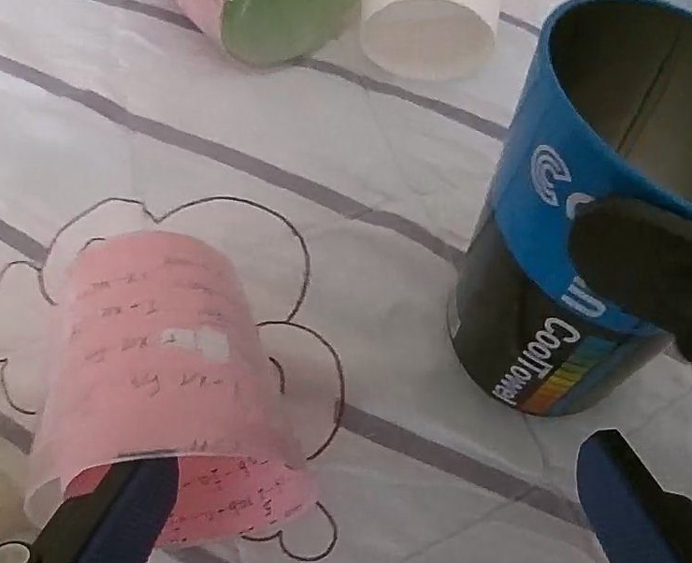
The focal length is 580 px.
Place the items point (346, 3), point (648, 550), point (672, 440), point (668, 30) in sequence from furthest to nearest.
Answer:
point (346, 3) → point (672, 440) → point (668, 30) → point (648, 550)

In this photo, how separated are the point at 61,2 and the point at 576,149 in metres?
0.278

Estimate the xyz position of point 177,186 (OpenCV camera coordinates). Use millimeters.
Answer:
(-62, -35, 203)

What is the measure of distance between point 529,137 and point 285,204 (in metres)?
0.115

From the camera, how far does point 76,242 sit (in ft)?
0.635

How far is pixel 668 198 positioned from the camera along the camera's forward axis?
7.9 cm

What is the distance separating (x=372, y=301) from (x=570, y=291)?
8.4 centimetres

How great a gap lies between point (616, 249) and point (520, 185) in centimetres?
3.0

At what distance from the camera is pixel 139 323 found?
4.87 inches

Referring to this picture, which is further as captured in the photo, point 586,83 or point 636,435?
point 636,435

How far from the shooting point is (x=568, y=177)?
0.093 m

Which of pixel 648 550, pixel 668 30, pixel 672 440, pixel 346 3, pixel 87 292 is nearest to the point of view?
pixel 648 550

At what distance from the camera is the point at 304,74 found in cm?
22.8

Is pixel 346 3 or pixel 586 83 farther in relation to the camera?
pixel 346 3

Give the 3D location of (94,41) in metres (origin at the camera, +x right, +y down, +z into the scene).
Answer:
(-0.119, -0.112, 0.237)

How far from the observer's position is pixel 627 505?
3.44 inches

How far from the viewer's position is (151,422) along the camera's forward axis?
0.353 feet

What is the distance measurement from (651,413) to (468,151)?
117mm

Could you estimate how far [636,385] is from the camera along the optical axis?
0.174m

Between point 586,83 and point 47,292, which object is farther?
point 47,292

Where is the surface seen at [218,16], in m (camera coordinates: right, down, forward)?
(-0.047, -0.096, 0.190)

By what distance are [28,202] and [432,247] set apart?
0.510 feet

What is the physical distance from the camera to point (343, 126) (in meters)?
0.216
